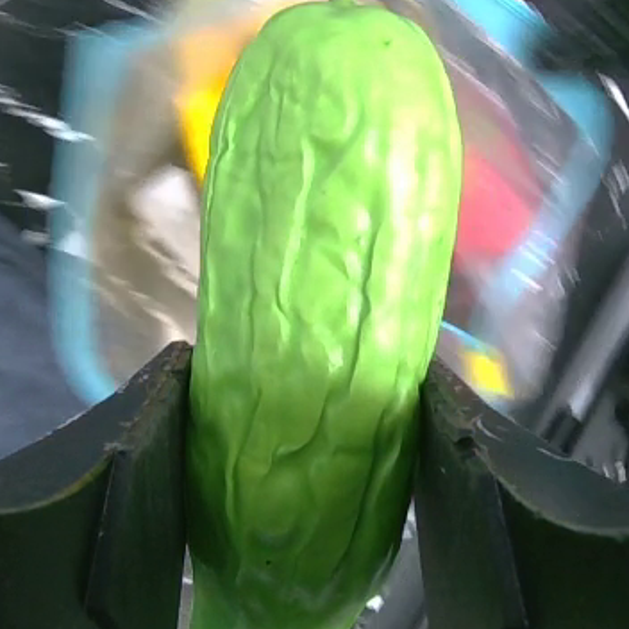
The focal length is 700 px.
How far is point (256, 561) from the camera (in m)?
0.115
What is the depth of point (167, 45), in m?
0.387
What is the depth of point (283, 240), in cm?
10.7
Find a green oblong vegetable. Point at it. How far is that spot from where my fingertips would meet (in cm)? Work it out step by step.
Where the fingertips would meet: pixel (308, 356), depth ≈ 14.9 cm
Green oblong vegetable: pixel (333, 188), depth ≈ 10.5 cm
Ahead = object depth − fingertip depth = 10.5 − 14.9 = -4.4 cm
Right of the fingertips ≈ 0.4 cm
Down from the fingertips ≈ -3.1 cm
Distance = √(ahead² + right² + down²) = √((-4.4)² + 0.4² + (-3.1)²) = 5.4 cm
